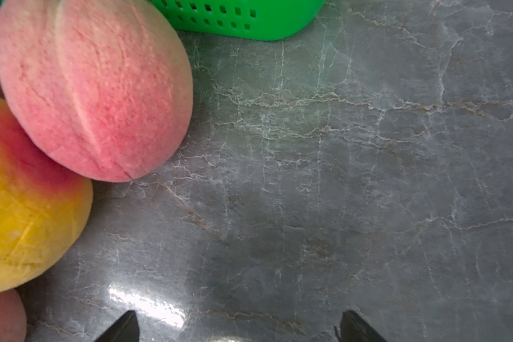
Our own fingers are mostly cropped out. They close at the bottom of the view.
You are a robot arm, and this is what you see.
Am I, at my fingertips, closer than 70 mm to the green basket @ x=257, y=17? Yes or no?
no

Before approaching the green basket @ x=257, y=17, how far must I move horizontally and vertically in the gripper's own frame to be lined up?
right 10 mm, up 111 mm

